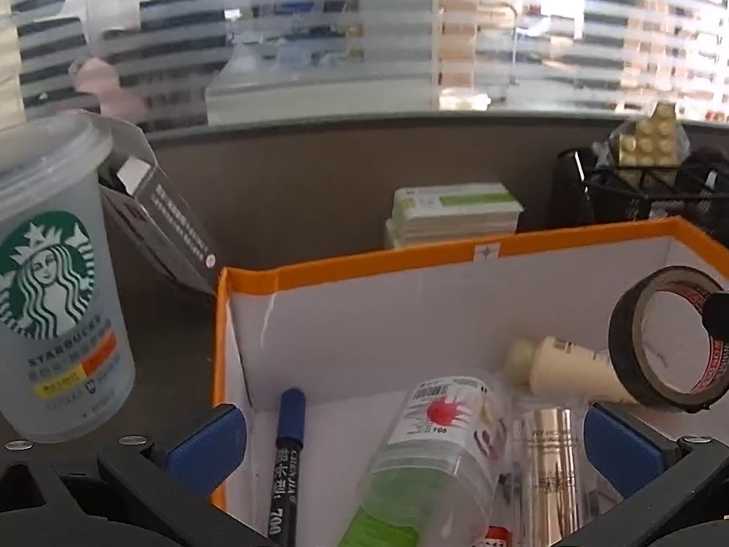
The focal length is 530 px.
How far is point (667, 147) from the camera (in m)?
0.44
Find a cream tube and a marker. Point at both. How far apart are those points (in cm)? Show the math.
Cream tube: pixel (550, 367), depth ≈ 29.9 cm
Marker: pixel (293, 402), depth ≈ 29.6 cm
Gap in the image plane ≈ 15.2 cm
Depth gap = 29.9 - 29.6 = 0.3 cm
Total distance = sqrt(gap in the image plane^2 + depth gap^2) = sqrt(15.2^2 + 0.3^2) = 15.2 cm
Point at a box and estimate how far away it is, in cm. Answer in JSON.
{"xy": [141, 199], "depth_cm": 27.6}
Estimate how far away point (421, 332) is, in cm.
30.2
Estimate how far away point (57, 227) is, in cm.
22.2
